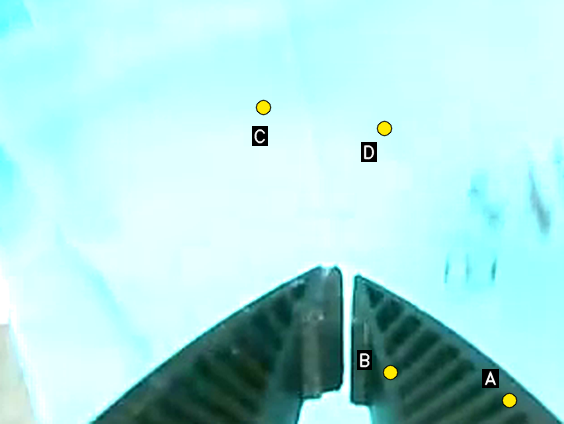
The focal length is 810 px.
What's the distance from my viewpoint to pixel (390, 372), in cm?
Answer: 10.9 centimetres
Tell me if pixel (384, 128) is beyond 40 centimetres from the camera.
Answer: no
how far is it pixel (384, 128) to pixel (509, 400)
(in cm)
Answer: 7.7 centimetres
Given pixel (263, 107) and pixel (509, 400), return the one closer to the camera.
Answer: pixel (509, 400)
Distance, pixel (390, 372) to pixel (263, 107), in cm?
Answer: 7.3 centimetres
